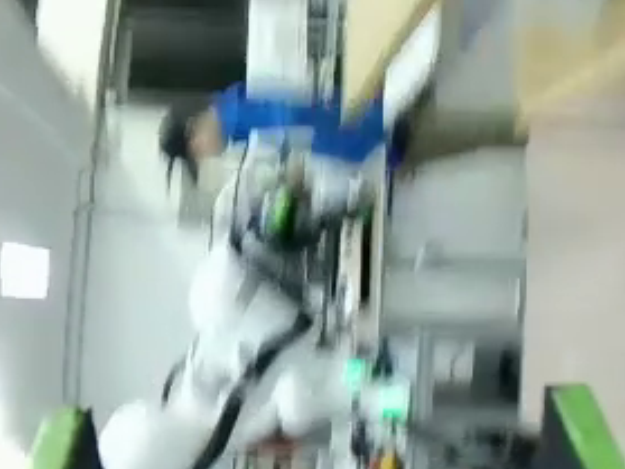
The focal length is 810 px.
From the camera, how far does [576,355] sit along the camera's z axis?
0.98 metres

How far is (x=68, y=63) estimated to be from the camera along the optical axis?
18.351ft

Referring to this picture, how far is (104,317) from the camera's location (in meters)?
6.16

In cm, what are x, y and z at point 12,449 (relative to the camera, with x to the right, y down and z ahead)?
(-178.3, 131.0, 448.1)

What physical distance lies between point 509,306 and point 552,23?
112.59 inches

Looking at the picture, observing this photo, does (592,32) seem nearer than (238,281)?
Yes

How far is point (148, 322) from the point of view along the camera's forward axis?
6.17 metres

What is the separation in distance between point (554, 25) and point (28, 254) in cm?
443.8

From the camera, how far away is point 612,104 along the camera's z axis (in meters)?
0.91

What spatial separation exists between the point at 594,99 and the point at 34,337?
4.65 meters

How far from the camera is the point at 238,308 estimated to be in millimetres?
1019

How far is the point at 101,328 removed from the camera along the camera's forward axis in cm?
615.6

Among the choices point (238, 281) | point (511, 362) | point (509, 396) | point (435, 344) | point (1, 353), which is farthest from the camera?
point (1, 353)

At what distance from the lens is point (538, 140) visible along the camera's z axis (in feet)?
3.77

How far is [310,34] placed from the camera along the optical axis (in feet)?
15.86

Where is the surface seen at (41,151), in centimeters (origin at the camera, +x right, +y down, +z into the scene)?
(-171.7, -51.6, 487.7)

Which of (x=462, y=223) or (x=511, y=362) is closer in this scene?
(x=511, y=362)

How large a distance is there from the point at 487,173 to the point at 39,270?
292.7cm

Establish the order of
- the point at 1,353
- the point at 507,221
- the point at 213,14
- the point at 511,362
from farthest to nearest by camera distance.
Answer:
1. the point at 213,14
2. the point at 1,353
3. the point at 507,221
4. the point at 511,362

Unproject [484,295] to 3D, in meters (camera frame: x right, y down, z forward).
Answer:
(0.747, 0.265, 3.425)

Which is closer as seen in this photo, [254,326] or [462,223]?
[254,326]

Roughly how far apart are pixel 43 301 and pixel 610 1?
502.2 cm

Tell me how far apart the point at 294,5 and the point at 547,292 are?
406.3 cm
